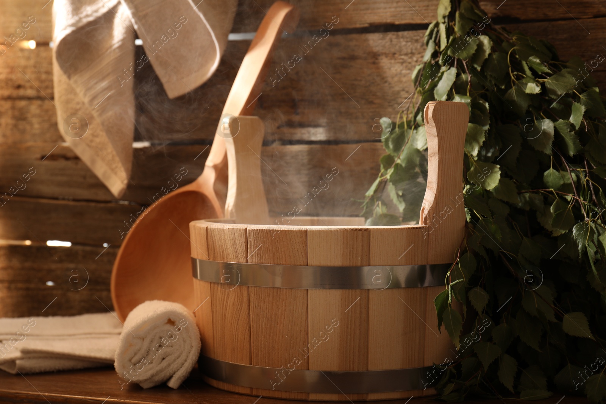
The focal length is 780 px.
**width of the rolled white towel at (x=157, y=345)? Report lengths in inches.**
3.6 inches

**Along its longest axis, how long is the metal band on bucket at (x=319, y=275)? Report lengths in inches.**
10.0 inches

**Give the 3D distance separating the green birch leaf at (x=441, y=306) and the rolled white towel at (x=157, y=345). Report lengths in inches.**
12.4 inches

